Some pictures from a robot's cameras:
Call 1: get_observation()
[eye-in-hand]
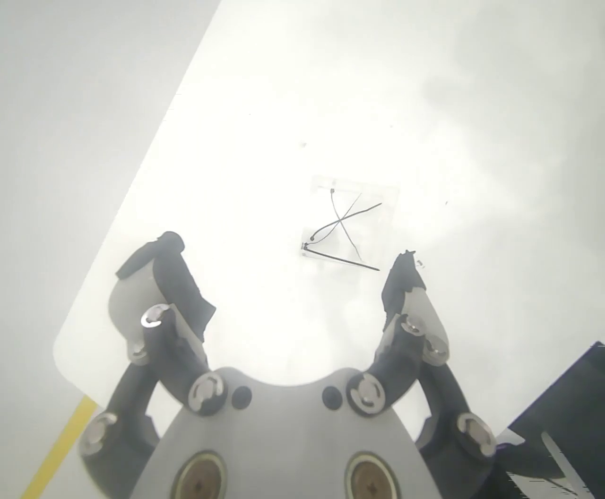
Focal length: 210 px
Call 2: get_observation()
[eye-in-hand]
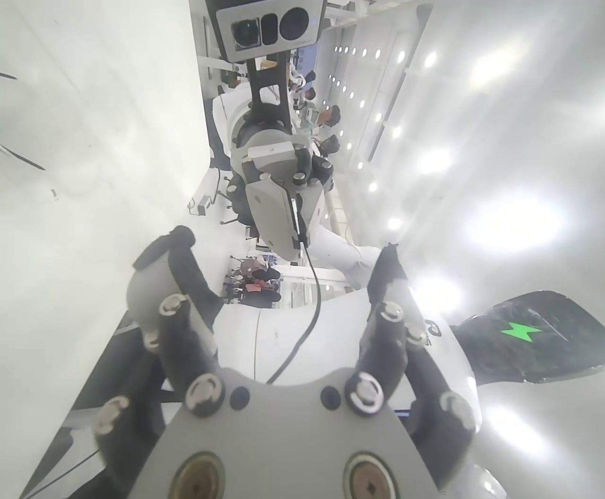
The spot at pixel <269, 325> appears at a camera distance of 440 mm.
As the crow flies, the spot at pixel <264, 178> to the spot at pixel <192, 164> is 523 mm.
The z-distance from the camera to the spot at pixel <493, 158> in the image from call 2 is 3640 mm.
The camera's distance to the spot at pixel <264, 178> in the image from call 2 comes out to 136 mm.
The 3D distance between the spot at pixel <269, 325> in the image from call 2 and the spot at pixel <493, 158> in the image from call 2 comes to 5067 mm.
